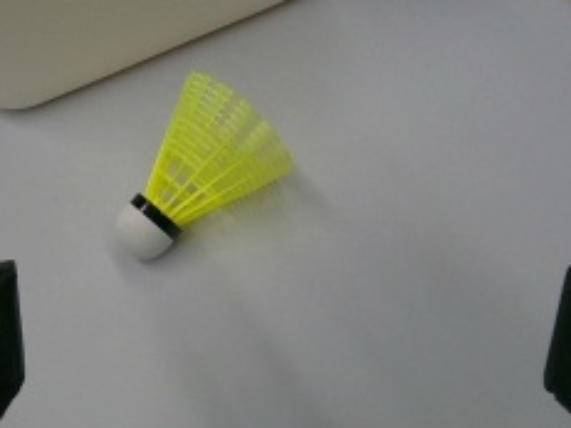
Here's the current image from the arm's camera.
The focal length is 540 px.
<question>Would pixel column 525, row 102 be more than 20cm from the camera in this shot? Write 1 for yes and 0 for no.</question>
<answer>1</answer>
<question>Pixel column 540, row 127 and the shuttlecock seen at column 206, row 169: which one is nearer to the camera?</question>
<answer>The shuttlecock seen at column 206, row 169</answer>
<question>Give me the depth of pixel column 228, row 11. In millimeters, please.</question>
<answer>326mm</answer>
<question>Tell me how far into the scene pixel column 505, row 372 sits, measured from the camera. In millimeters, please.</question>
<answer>218mm</answer>
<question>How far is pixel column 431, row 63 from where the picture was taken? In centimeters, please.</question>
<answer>32.5cm</answer>
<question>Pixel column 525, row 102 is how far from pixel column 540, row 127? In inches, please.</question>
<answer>0.7in</answer>
